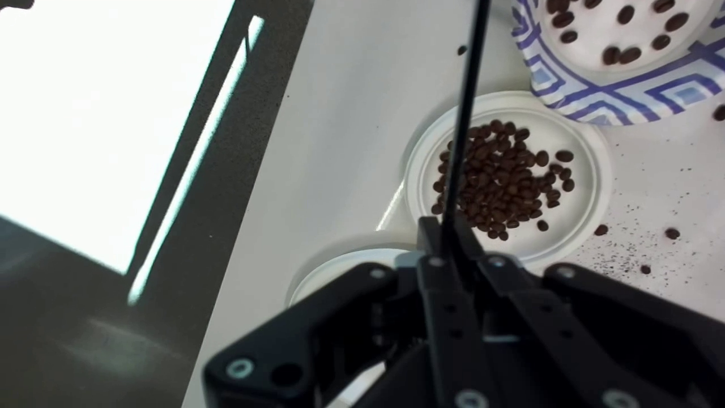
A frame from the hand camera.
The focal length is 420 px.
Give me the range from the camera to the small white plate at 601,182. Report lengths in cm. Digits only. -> 29.6
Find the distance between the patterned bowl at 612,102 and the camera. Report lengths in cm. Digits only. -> 26.0
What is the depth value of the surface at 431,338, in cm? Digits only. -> 8.7
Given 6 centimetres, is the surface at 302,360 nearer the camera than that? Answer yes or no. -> No.
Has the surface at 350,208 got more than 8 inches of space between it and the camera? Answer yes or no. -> Yes.
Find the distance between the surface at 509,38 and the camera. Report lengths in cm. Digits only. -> 27.8
